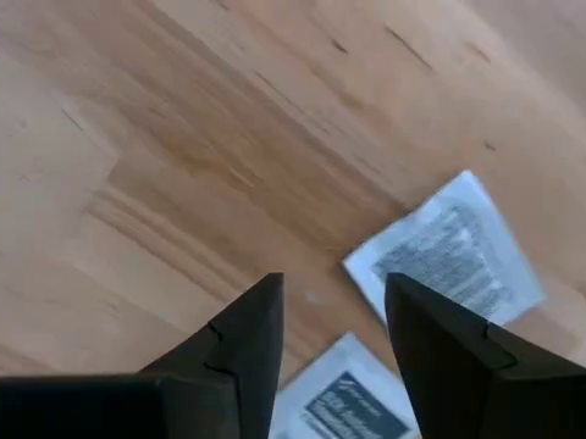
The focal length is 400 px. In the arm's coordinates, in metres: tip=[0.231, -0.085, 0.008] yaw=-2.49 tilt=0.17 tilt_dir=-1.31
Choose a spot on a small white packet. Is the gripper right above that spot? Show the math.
Small white packet: at (346, 400)
Where the gripper would land: (330, 265)
Error right in the image ≈ 0.007 m
Error up in the image ≈ -0.050 m
Image right, in the arm's axes = (cos(yaw), sin(yaw)) = (cos(-2.49), sin(-2.49)) = (-0.795, -0.606)
Image up, in the arm's axes = (-sin(yaw), cos(yaw)) = (0.606, -0.795)
Move = error right × image right + error up × image up = 0.007 × (-0.795, -0.606) + (-0.050) × (0.606, -0.795) = (-0.036, 0.036) m
New position = tip + move = (0.231, -0.085) + (-0.036, 0.036) = (0.195, -0.049) m
Length of the move = √((-0.036)² + 0.036²) = 0.051 m
Lined up (within 0.02 m)? 0.051 ≥ 0.02, so no
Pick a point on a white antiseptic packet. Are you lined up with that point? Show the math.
White antiseptic packet: at (448, 244)
Where the gripper would land: (330, 265)
Error right in the image ≈ 0.039 m
Error up in the image ≈ 0.007 m
Image right, in the arm's axes = (cos(yaw), sin(yaw)) = (cos(-2.49), sin(-2.49)) = (-0.795, -0.606)
Image up, in the arm's axes = (-sin(yaw), cos(yaw)) = (0.606, -0.795)
Move = error right × image right + error up × image up = 0.039 × (-0.795, -0.606) + 0.007 × (0.606, -0.795) = (-0.027, -0.029) m
New position = tip + move = (0.231, -0.085) + (-0.027, -0.029) = (0.204, -0.114) m
Length of the move = √((-0.027)² + (-0.029)²) = 0.040 m
Lined up (within 0.02 m)? 0.040 ≥ 0.02, so no
